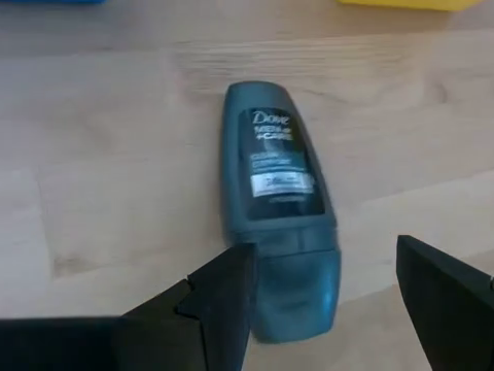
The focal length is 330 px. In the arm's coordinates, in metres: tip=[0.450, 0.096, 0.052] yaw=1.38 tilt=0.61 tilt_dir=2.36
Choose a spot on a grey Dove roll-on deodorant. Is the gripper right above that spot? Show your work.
Grey Dove roll-on deodorant: pixel (277, 206)
Going straight down, the gripper lands at: (305, 246)
Offset right in the image: about -0.011 m
Offset up in the image: about 0.015 m
Image right, in the arm's axes = (cos(yaw), sin(yaw)) = (cos(1.38), sin(1.38)) = (0.190, 0.982)
Image up, in the arm's axes = (-sin(yaw), cos(yaw)) = (-0.982, 0.190)
Move = offset right * image right + offset up * image up = -0.011 * (0.190, 0.982) + 0.015 * (-0.982, 0.190) = (-0.017, -0.008) m
Goal = tip + move = (0.450, 0.096) + (-0.017, -0.008) = (0.433, 0.088) m
Distance to move = sqrt((-0.017)^2 + (-0.008)^2) = 0.019 m
Lined up (within 0.02 m)? 0.019 < 0.02, so yes
